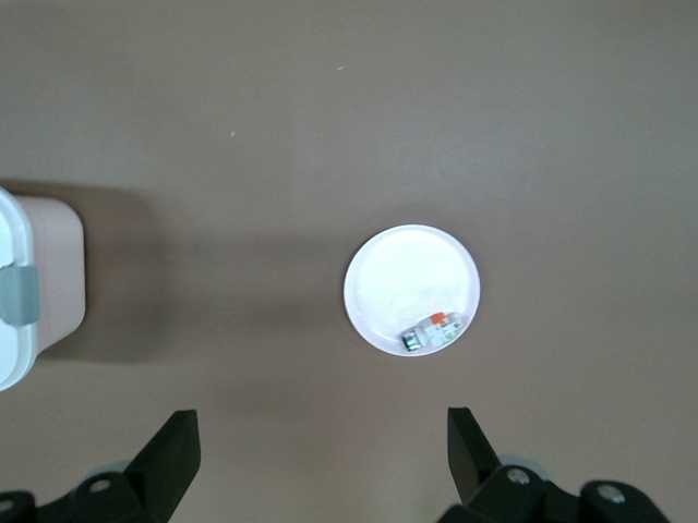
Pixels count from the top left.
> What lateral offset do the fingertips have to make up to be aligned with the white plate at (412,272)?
right by 10.0 centimeters
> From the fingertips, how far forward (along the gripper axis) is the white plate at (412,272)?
42.5 centimeters
